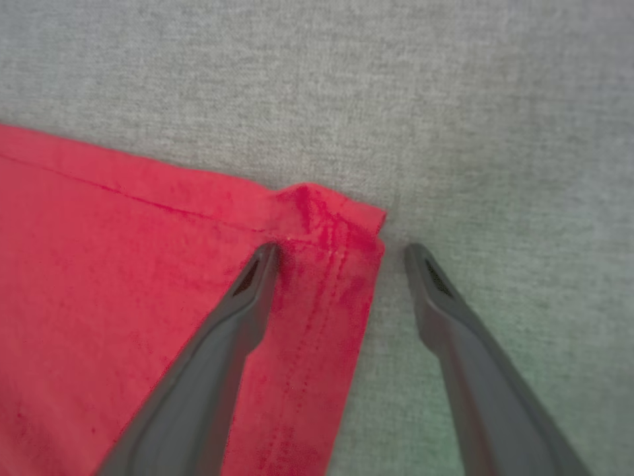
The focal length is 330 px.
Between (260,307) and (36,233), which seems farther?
(36,233)

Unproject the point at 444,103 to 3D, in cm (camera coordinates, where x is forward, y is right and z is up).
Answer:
(9.3, 3.8, 4.0)

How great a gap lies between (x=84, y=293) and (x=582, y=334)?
159 millimetres

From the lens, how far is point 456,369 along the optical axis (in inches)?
2.74

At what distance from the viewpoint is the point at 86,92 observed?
0.387ft

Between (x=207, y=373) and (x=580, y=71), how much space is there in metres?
0.125

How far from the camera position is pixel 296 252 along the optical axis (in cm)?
10.0

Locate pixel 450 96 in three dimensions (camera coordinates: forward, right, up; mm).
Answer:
(93, 39, 42)

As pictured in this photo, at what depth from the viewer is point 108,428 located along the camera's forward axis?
112 mm

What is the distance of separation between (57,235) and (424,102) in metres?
0.131

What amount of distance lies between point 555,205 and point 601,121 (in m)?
0.027

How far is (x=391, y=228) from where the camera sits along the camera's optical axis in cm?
9.6

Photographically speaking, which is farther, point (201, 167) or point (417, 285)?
point (201, 167)

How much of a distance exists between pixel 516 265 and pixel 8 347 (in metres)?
0.176

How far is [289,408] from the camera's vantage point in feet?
0.336

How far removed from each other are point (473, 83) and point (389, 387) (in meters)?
0.095

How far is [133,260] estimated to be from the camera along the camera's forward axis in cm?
11.1

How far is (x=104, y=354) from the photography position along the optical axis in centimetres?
11.2

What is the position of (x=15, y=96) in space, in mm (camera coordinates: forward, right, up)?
(125, -116, 55)

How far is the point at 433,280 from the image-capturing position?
0.290 feet
